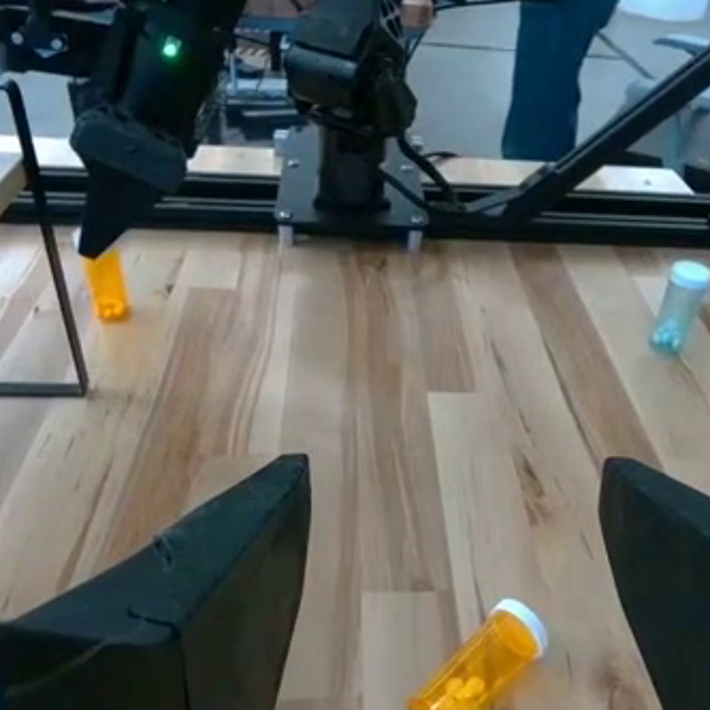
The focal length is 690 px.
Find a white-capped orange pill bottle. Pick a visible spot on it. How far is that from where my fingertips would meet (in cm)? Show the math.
Where the fingertips would meet: at (469, 491), depth ≈ 11.0 cm
White-capped orange pill bottle: at (508, 642), depth ≈ 28.9 cm
Forward = object depth − fingertip depth = 28.9 − 11.0 = 17.9 cm
Right of the fingertips ≈ 3.3 cm
Down from the fingertips ≈ 9.5 cm
Total distance = √(forward² + right² + down²) = √(17.9² + 3.3² + 9.5²) = 20.5 cm
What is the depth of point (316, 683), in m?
0.288
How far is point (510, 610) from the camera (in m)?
0.291
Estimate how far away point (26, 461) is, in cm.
36.8
